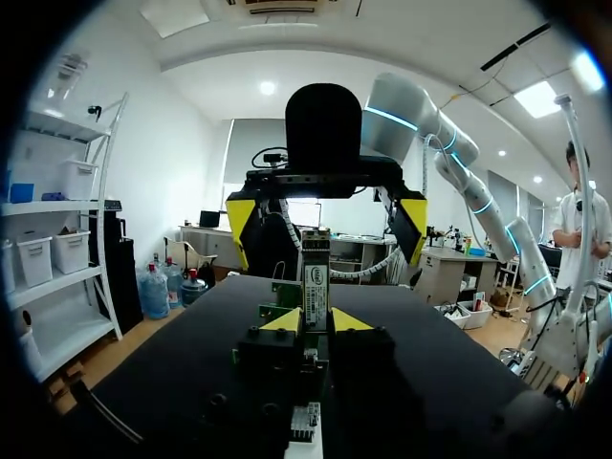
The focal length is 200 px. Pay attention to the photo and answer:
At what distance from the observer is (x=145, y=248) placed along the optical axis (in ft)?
5.607

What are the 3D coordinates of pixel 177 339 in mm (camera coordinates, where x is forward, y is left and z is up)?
(268, 256, -196)

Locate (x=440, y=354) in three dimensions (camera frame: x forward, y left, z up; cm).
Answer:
(29.1, -24.9, -24.1)

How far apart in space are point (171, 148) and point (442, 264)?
11.244ft

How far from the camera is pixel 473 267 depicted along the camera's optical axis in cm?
187.1

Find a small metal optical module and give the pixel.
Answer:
(316, 278)

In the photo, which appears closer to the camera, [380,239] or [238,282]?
[238,282]

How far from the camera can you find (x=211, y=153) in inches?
118.40

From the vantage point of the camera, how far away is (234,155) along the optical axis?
9.868 feet

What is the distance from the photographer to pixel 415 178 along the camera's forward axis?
3004mm

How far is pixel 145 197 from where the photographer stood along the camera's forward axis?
1.641 meters

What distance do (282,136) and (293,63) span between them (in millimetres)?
1483

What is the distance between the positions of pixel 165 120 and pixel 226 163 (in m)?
1.419

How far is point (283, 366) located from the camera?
6.6 centimetres

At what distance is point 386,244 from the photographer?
2570 mm

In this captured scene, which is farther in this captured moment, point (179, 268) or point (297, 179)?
point (179, 268)

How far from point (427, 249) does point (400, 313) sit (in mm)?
1888

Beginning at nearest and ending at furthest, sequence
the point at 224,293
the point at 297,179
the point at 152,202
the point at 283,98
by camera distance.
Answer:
the point at 297,179
the point at 224,293
the point at 152,202
the point at 283,98
